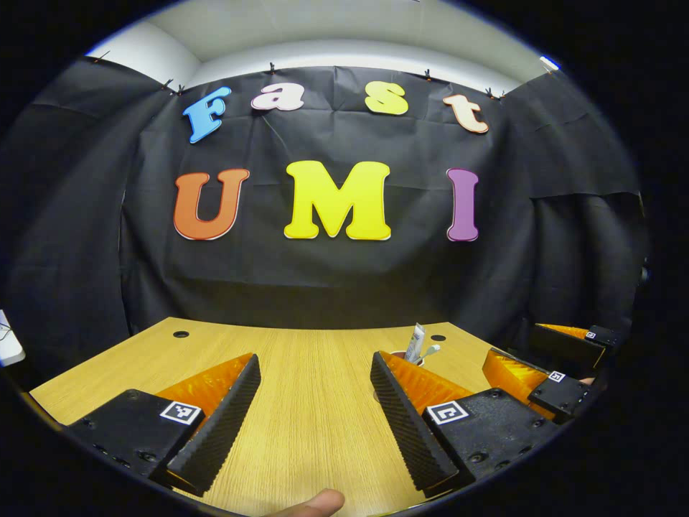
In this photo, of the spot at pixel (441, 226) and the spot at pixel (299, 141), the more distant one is the spot at pixel (441, 226).
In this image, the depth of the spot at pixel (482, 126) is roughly 51.3 cm.
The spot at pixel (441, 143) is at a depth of 53.1 cm.
